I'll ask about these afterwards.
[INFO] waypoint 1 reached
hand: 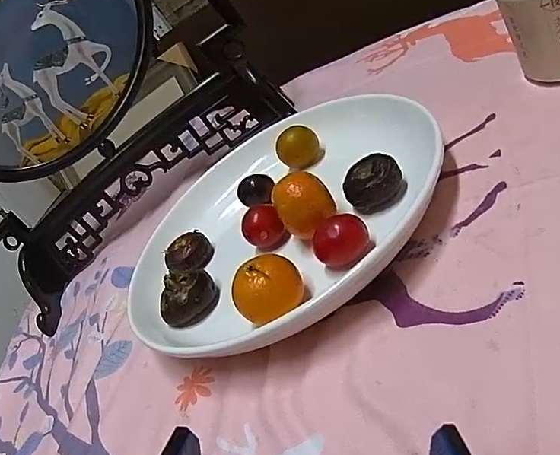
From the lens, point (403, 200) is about 28.8 cm away.
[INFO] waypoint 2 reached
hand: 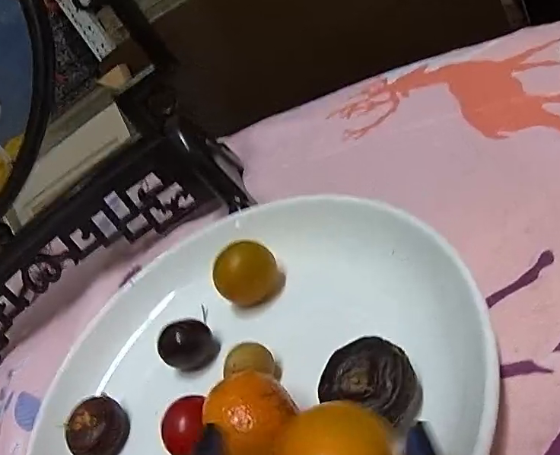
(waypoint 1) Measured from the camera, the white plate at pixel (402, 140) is 32.9 cm away.
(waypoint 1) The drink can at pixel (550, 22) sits 27.1 cm from the camera.
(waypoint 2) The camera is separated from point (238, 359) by 20.7 cm.
